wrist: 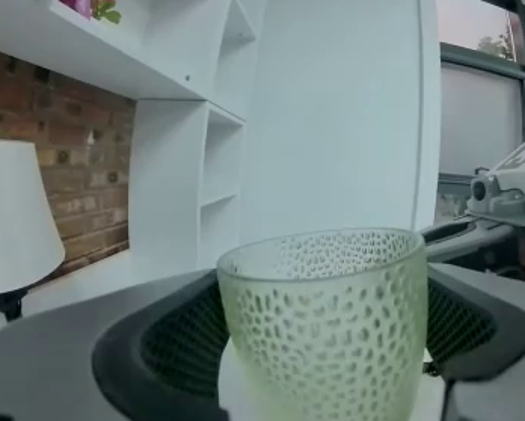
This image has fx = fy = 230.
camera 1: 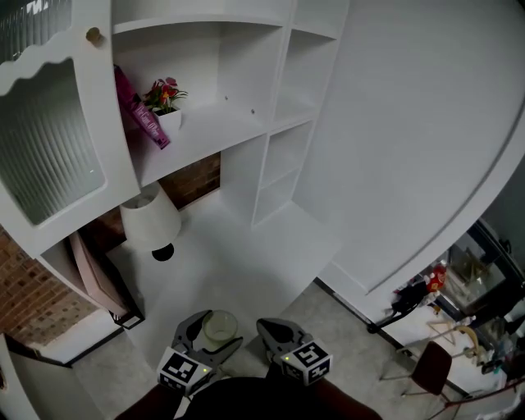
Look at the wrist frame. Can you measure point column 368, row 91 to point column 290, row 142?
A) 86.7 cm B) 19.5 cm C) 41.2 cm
C) 41.2 cm
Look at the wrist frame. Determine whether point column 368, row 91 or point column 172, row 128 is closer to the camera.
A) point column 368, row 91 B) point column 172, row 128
B) point column 172, row 128
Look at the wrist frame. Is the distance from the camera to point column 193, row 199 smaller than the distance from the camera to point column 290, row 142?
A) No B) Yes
B) Yes
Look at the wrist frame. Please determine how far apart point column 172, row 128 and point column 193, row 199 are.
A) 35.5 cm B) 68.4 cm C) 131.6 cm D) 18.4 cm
D) 18.4 cm
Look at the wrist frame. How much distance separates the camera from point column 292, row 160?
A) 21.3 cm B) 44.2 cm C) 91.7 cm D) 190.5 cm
C) 91.7 cm
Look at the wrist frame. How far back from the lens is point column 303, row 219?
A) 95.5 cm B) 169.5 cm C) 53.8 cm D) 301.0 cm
A) 95.5 cm
